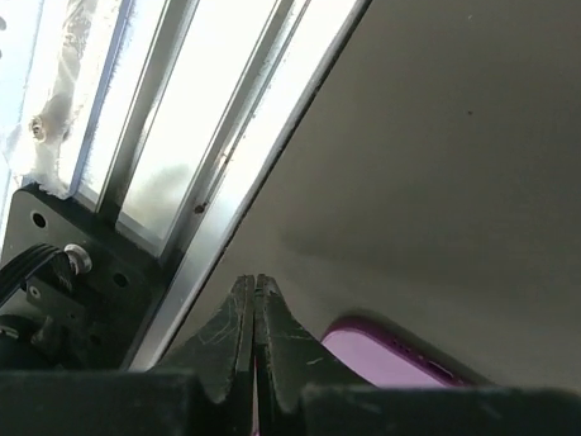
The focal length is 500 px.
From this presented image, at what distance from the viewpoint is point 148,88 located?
0.154 metres

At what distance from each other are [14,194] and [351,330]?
13.9cm

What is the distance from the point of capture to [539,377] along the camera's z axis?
0.150 m

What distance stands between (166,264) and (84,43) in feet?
0.268

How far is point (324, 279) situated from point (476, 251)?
4.7cm

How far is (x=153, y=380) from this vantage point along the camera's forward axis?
34mm

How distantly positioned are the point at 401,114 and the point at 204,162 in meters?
0.063

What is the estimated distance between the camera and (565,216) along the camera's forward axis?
129 millimetres

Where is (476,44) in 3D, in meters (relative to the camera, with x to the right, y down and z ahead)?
(0.044, -0.041, 0.120)

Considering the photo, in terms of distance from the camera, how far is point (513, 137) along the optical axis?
0.126 metres

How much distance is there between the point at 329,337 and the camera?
16.3 centimetres

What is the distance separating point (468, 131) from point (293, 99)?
0.155 ft

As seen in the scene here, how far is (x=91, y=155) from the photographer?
0.174m

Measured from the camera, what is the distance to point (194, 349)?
3.49 inches

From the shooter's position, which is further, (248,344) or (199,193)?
(199,193)

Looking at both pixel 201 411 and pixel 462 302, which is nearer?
pixel 201 411

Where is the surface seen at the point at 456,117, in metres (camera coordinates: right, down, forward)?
(0.042, -0.025, 0.129)

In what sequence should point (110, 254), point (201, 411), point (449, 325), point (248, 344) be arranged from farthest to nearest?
point (110, 254) > point (449, 325) > point (248, 344) > point (201, 411)

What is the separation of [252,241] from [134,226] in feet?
0.154

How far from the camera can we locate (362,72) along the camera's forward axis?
132 mm

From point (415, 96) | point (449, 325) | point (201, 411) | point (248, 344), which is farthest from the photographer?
point (449, 325)

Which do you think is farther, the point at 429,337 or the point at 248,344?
the point at 429,337

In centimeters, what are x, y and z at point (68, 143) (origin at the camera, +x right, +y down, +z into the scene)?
(-8.0, -2.7, 17.4)
